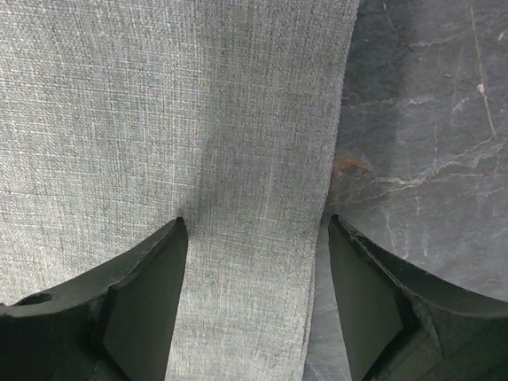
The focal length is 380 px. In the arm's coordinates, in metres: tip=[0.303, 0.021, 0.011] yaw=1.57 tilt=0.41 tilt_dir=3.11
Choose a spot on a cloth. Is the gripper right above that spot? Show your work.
Cloth: at (113, 98)
Going straight down, the gripper lands at: (257, 219)
Error right in the image: about -0.048 m
Error up in the image: about 0.050 m
Image right, in the arm's axes = (cos(yaw), sin(yaw)) = (cos(1.57), sin(1.57)) = (0.001, 1.000)
Image up, in the arm's axes = (-sin(yaw), cos(yaw)) = (-1.000, 0.001)
Move = error right * image right + error up * image up = -0.048 * (0.001, 1.000) + 0.050 * (-1.000, 0.001) = (-0.050, -0.048) m
New position = tip + move = (0.303, 0.021) + (-0.050, -0.048) = (0.253, -0.027) m
Distance to move = sqrt((-0.050)^2 + (-0.048)^2) = 0.069 m
Lined up (within 0.02 m)? 0.069 >= 0.02, so no
